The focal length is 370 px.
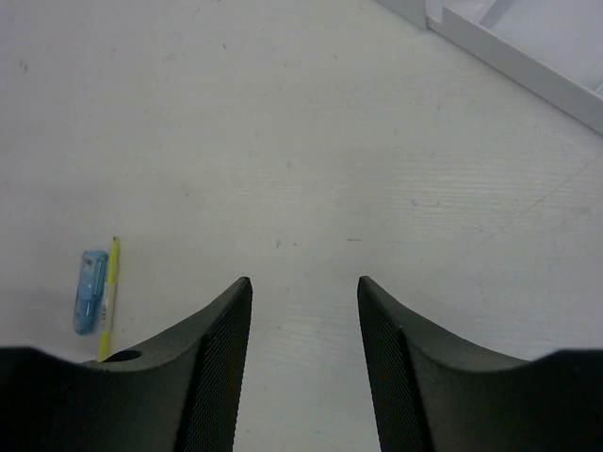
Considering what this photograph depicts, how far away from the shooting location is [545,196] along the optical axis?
0.240 m

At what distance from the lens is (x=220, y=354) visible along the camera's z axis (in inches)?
3.74

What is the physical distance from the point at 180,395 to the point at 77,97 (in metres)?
0.429

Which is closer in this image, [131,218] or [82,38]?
[131,218]

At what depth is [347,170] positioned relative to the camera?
286 millimetres

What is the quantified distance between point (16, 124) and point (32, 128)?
29mm

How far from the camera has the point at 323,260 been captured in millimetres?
290

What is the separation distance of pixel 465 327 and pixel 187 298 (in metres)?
0.231

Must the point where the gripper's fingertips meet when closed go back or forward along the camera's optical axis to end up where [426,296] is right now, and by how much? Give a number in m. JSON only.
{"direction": "forward", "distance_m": 0.113}

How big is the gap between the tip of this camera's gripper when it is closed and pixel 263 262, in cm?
16.2

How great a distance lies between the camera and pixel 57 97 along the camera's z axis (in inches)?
15.76

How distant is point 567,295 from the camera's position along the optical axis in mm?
234

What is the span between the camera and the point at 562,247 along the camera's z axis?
0.774ft

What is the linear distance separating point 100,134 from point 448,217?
34.5 centimetres

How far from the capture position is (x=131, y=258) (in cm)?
35.5

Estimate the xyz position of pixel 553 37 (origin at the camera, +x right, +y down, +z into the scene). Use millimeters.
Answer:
(159, -127, 238)

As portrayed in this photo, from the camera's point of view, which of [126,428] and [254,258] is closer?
[126,428]

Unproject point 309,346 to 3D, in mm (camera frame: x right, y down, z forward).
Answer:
(0, 90, 291)

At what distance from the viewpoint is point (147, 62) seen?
35.9 centimetres

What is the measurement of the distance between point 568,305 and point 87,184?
0.432m

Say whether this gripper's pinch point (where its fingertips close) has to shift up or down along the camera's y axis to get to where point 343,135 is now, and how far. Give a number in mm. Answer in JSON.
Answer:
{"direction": "up", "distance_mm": 93}

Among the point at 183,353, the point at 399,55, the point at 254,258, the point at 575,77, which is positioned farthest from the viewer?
the point at 254,258

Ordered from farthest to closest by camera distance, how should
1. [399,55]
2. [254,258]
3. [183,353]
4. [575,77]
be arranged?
[254,258], [399,55], [575,77], [183,353]

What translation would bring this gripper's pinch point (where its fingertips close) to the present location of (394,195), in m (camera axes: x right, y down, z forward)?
(0.064, -0.045, 0.124)

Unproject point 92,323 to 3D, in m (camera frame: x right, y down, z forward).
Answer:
(-0.216, 0.092, 0.366)

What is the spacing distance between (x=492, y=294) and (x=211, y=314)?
21.0cm

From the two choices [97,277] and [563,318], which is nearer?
[563,318]
